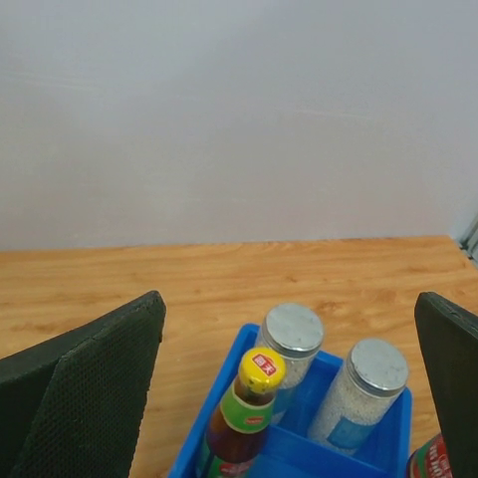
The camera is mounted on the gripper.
The side-to-side move that centers the gripper on the bottle @ (235, 433) is 0.045 meters left.
The separation between the fingertips and the blue divided tray @ (294, 457) measures 0.352 meters.
In this image, the depth of the bottle @ (235, 433) is roughly 0.333 meters.
Only counting the approach direction, the grey-lidded jar @ (369, 380) is forward of the fingertip plane by 0.068 meters.
To be in line with the grey-lidded jar @ (369, 380), the fingertips should slide 0.065 meters right.
